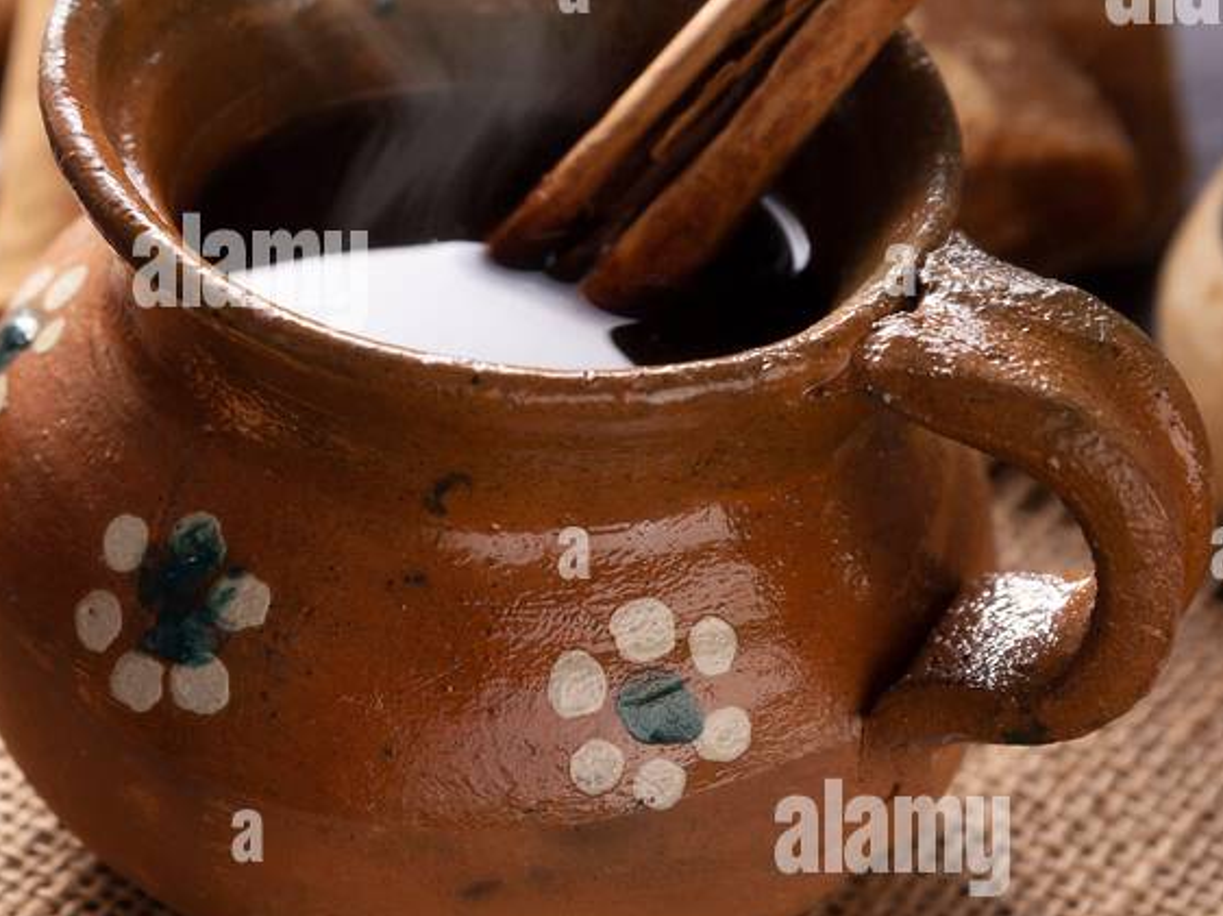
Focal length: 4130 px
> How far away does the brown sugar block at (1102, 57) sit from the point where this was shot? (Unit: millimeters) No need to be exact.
471 mm
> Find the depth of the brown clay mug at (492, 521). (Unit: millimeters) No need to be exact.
338 mm
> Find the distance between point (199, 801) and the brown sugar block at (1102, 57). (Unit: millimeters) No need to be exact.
173 mm
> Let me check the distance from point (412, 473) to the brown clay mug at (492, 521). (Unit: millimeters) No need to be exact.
8 mm
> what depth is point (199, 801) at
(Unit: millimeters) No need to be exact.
351 mm
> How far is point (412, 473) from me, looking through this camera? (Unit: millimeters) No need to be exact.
337 mm
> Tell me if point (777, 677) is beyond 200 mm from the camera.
yes
